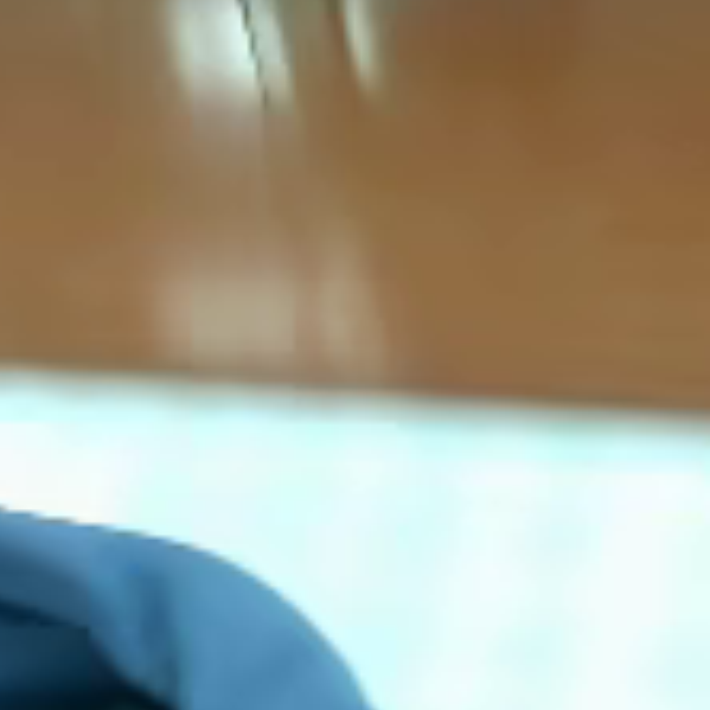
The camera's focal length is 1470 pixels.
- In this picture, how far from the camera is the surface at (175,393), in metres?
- 0.920 m
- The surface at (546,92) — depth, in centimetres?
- 109.5 cm
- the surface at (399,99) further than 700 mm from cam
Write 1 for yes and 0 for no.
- 1
